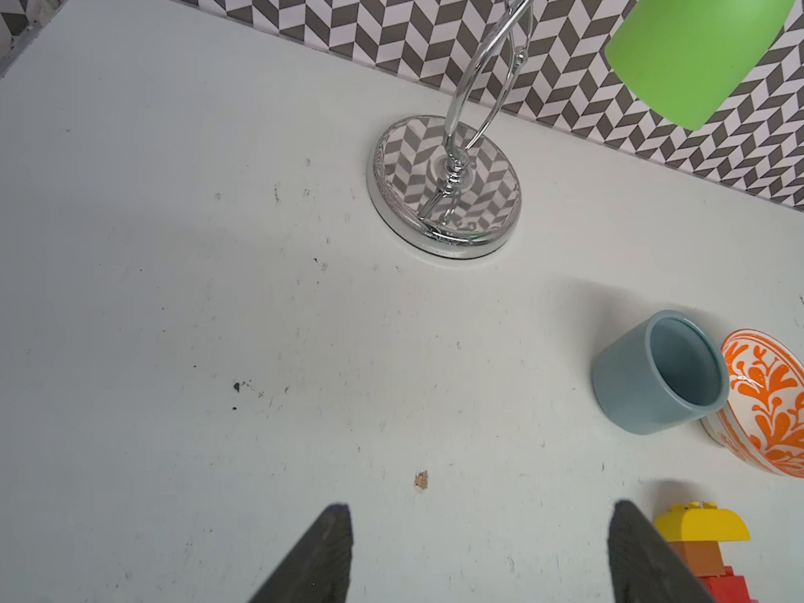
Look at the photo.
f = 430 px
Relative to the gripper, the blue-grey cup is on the right.
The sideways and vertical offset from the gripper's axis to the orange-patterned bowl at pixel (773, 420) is 11.1 inches right and 7.9 inches down.
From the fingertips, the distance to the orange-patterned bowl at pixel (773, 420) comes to 16.3 inches.
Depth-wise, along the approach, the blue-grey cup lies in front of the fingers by 7.4 inches.
